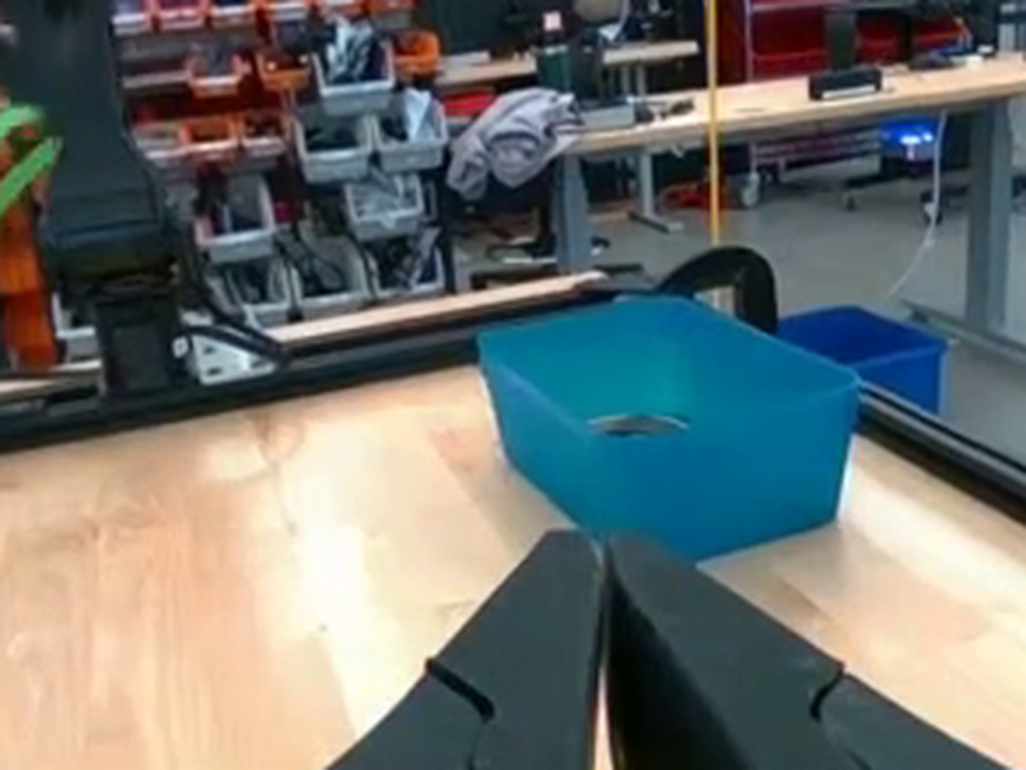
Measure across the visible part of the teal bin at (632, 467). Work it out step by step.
Real span ≈ 18.2 cm
Edges: (485, 375), (840, 470)
Apparent span = √((840 - 485)² + (470 - 375)²) = 367 px
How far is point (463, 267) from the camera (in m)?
2.54
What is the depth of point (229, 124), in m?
2.29
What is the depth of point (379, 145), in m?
2.27
